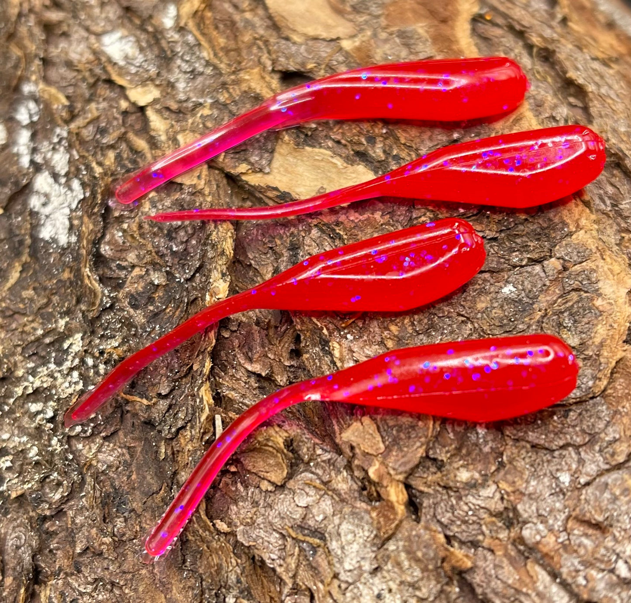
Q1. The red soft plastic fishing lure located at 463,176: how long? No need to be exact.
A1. around 4 cm

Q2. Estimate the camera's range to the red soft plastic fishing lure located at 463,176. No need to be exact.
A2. It's roughly 9 cm from the lens.

